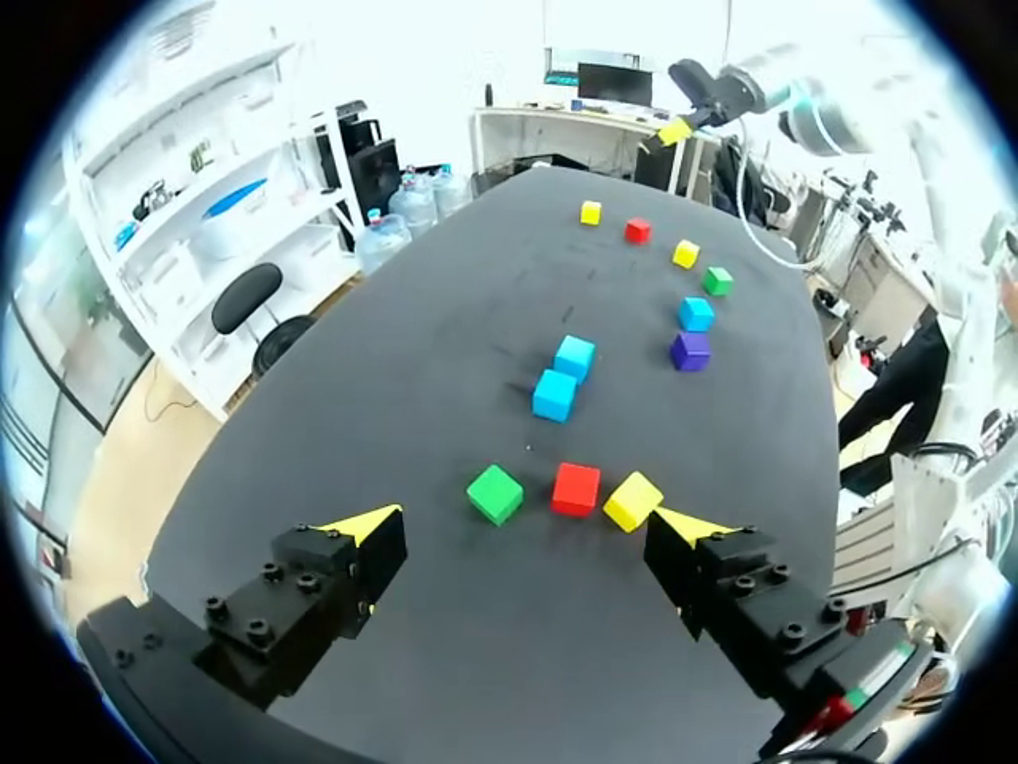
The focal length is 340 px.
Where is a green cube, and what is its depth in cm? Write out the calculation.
Location: (497, 494)
Edge pixels: (479, 477), (513, 511)
Size in the image = √((513 − 479)² + (511 − 477)²) = 48 px
True size ≈ 3.5 cm
Depth = focal length × true size / size in the image = 340 × 3.5 / 48 = 24.8 cm
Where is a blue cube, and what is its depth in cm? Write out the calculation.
Location: (557, 389)
Edge pixels: (547, 417), (560, 373)
Size in the image = √((560 − 547)² + (417 − 373)²) = 46 px
True size ≈ 4.0 cm
Depth = focal length × true size / size in the image = 340 × 4.0 / 46 = 29.6 cm
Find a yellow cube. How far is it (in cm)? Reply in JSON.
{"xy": [638, 497], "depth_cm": 22.5}
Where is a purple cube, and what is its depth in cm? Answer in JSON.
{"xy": [691, 349], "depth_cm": 31.1}
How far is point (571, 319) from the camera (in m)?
0.379
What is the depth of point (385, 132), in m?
1.635
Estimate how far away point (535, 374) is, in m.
0.331
